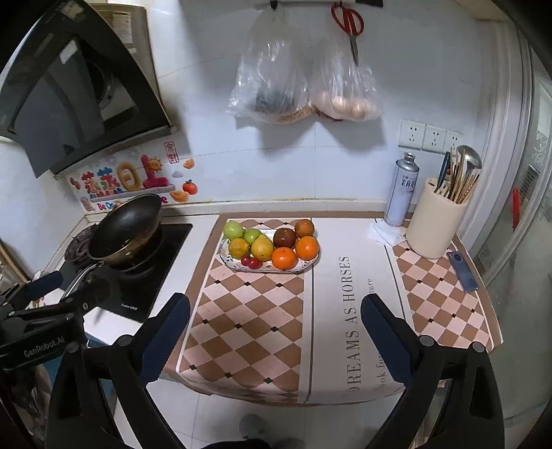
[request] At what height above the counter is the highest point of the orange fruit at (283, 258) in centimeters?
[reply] Measured up from the counter, the highest point of the orange fruit at (283, 258) is at 5.6 cm.
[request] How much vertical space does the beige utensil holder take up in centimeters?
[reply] The beige utensil holder rises 18.9 cm from the counter.
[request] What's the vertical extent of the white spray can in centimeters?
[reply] The white spray can stands 22.1 cm high.
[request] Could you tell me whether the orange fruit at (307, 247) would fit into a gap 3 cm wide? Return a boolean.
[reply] false
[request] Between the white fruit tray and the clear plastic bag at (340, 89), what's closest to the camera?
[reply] Depth-wise, of the white fruit tray and the clear plastic bag at (340, 89), the nearer is the clear plastic bag.
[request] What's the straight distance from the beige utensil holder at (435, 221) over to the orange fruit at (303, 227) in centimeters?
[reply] Going straight from the beige utensil holder at (435, 221) to the orange fruit at (303, 227) covers 37.2 cm.
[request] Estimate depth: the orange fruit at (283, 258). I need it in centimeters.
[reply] Looking through the camera, the orange fruit at (283, 258) is about 52.6 cm away.
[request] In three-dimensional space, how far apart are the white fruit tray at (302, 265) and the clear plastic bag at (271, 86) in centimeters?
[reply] The actual distance between the white fruit tray at (302, 265) and the clear plastic bag at (271, 86) is close to 44.3 cm.
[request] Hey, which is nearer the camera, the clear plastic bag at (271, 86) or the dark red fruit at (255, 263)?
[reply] In the depth comparison of the clear plastic bag at (271, 86) and the dark red fruit at (255, 263), the closer one is the clear plastic bag.
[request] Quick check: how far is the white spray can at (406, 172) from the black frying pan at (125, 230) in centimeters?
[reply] The 3D distance between the white spray can at (406, 172) and the black frying pan at (125, 230) comes to 95.3 cm.
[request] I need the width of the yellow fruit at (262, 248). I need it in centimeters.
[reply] To grasp the yellow fruit at (262, 248), the gripper must open about 5.6 cm.
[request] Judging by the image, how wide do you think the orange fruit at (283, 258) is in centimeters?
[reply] The orange fruit at (283, 258) has a width of 6.5 cm.
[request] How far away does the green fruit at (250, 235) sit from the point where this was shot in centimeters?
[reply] The depth of the green fruit at (250, 235) is 59.6 cm.
